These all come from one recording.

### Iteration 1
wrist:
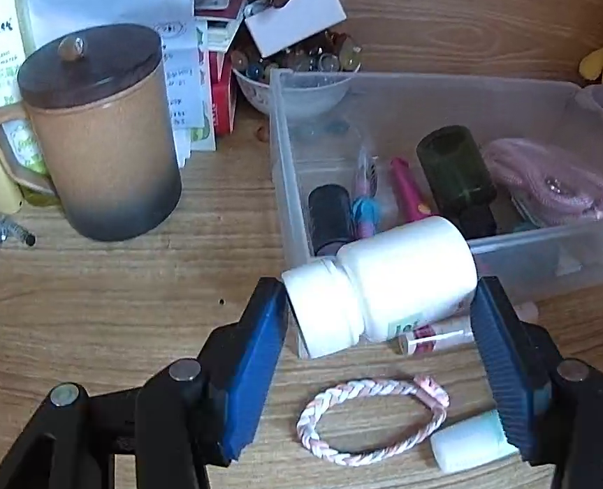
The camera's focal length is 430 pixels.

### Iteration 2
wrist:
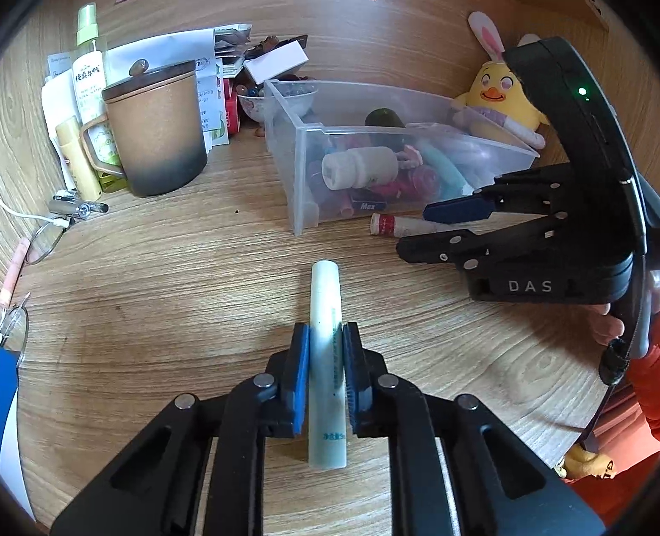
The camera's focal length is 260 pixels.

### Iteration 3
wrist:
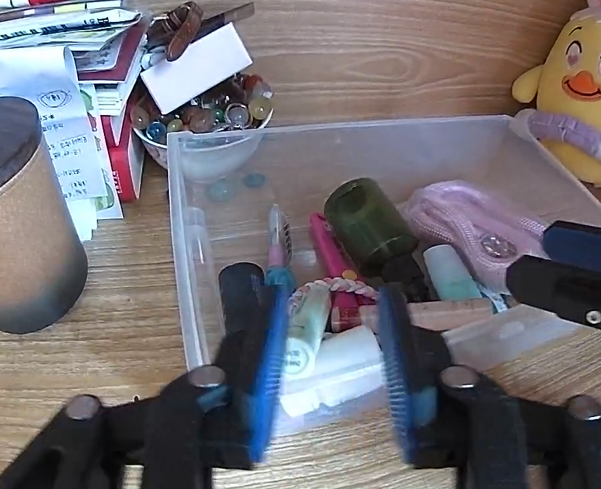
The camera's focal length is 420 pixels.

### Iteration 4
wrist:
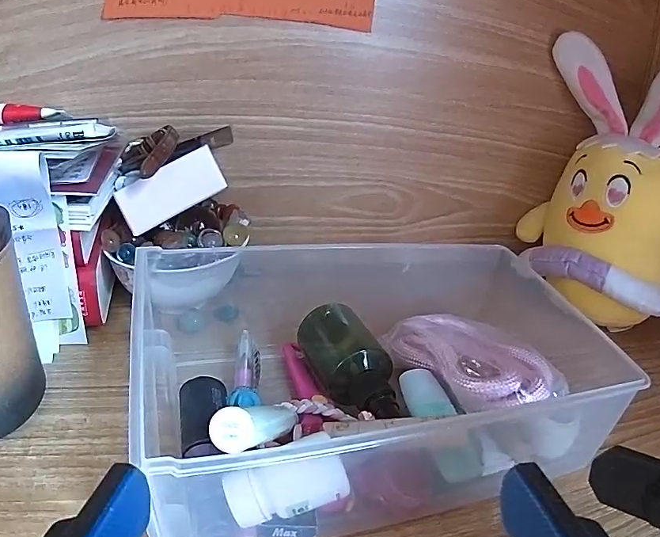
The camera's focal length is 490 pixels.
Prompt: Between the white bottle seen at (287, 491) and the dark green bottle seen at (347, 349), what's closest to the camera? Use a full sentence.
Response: Of the white bottle seen at (287, 491) and the dark green bottle seen at (347, 349), the shallower in depth is the white bottle.

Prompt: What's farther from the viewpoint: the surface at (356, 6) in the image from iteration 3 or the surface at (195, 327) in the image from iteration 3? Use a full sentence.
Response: Between the surface at (356, 6) in the image from iteration 3 and the surface at (195, 327) in the image from iteration 3, the object deeper in the scene is the surface at (356, 6) in the image from iteration 3.

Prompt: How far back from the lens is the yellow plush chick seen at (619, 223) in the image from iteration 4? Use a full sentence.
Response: The yellow plush chick seen at (619, 223) in the image from iteration 4 has a depth from the camera of 347 mm.

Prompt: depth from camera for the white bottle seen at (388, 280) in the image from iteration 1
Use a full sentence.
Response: The camera sees the white bottle seen at (388, 280) in the image from iteration 1 at a depth of 104 mm.

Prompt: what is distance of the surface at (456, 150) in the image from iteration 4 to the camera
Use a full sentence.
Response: The surface at (456, 150) in the image from iteration 4 has a depth from the camera of 427 mm.

